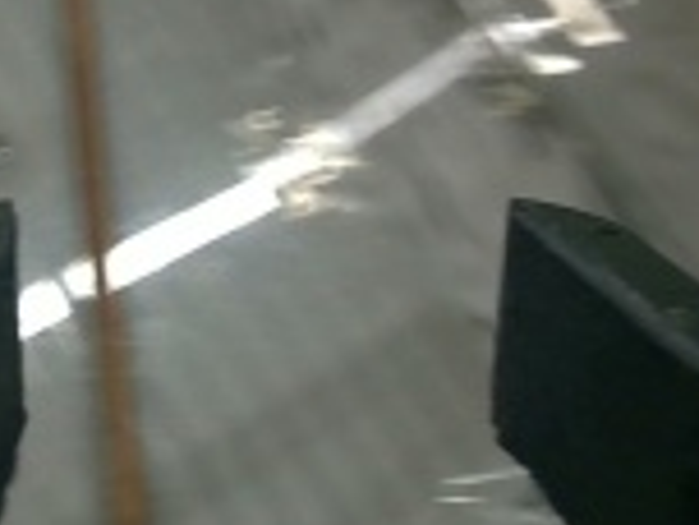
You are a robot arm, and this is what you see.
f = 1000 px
Prompt: Looking at this photo, what's the depth of point [62, 108]?
Response: Its depth is about 0.224 m.

Prompt: what's the real distance point [154, 518] to point [393, 518]
Response: That's roughly 0.051 m.

Prompt: How far back from the lens is point [48, 453]?
Response: The camera is 0.203 m from point [48, 453].

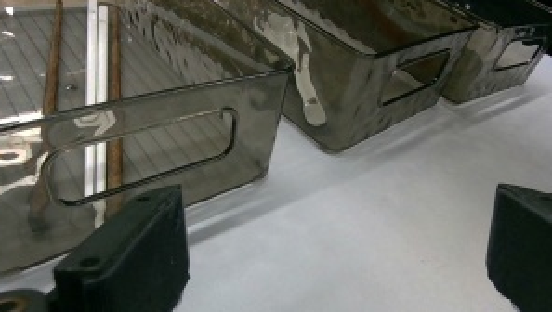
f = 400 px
Prompt: Looking at this photo, what's the depth of point [365, 19]?
Response: Its depth is about 0.410 m.

Prompt: what's the real distance point [134, 259] to point [519, 182]
Response: That's roughly 0.309 m.

Prompt: How far back from the lens is point [236, 179]?
Response: The camera is 0.233 m from point [236, 179].

